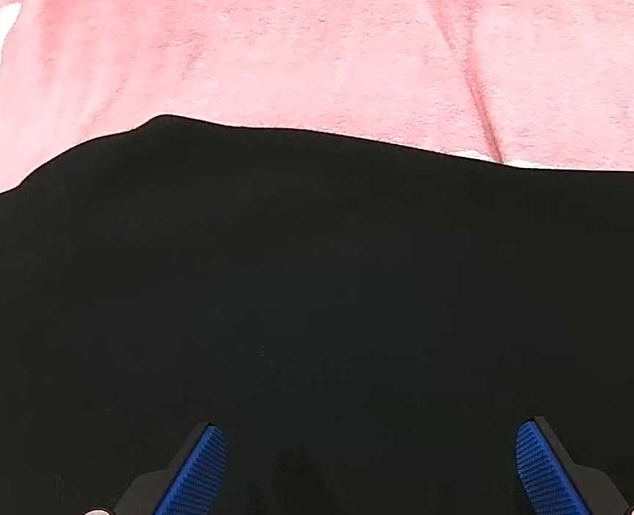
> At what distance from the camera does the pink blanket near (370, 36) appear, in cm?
34.0 cm
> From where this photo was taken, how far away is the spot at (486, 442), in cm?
13.3 cm
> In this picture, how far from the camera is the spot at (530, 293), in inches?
6.2 in
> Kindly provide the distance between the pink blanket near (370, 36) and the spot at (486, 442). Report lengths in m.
0.320 m
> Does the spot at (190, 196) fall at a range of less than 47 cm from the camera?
yes
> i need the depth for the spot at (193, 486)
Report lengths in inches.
3.7 in
